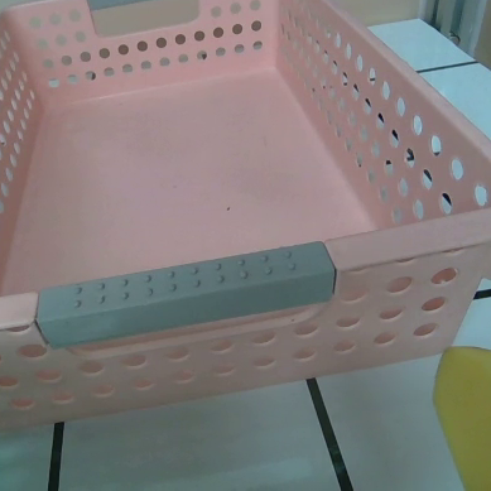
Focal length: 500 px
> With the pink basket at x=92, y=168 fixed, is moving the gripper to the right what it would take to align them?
no
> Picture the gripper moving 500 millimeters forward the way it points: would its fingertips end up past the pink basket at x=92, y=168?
yes
